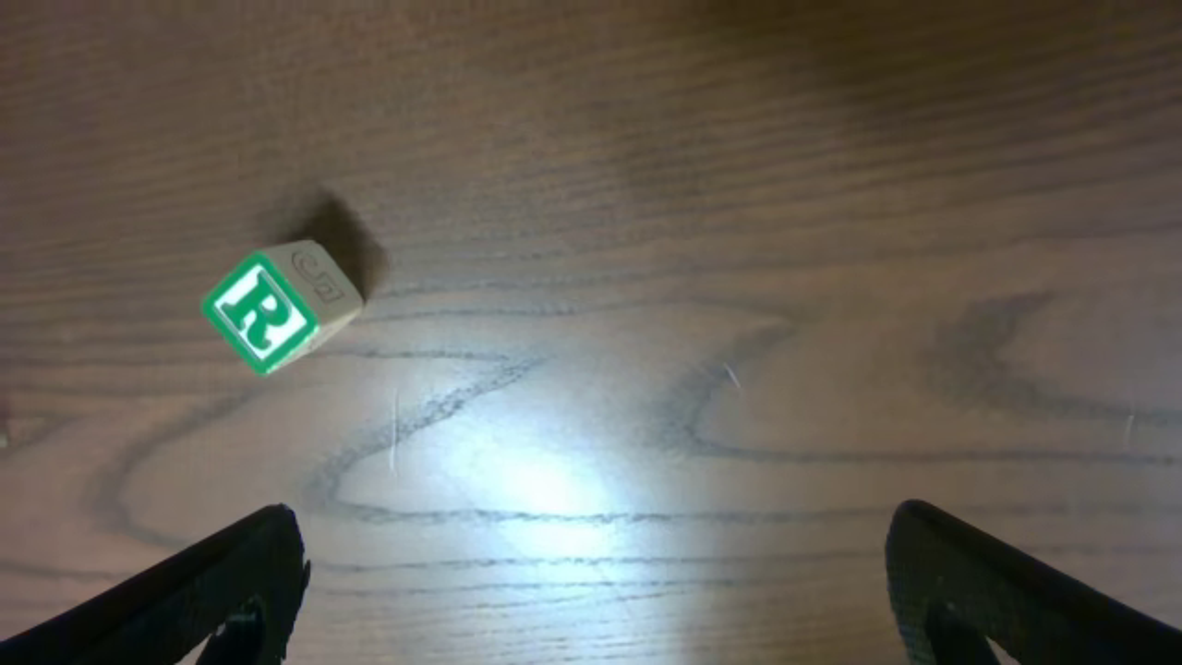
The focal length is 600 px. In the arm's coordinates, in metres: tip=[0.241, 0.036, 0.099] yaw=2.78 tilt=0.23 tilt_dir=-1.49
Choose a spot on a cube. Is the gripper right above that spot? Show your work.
Cube: at (285, 302)
Where the gripper would land: (620, 360)
Offset right in the picture ~ -0.100 m
Offset up in the picture ~ 0.024 m
Picture right, in the arm's axes = (cos(yaw), sin(yaw)) = (cos(2.78), sin(2.78)) = (-0.935, 0.354)
Picture up, in the arm's axes = (-sin(yaw), cos(yaw)) = (-0.354, -0.935)
Move = offset right * picture right + offset up * picture up = -0.100 * (-0.935, 0.354) + 0.024 * (-0.354, -0.935) = (0.085, -0.058) m
Goal = tip + move = (0.241, 0.036) + (0.085, -0.058) = (0.326, -0.022) m
Length of the move = sqrt(0.085**2 + (-0.058)**2) = 0.103 m
Lined up (within 0.02 m)? 0.103 >= 0.02, so no
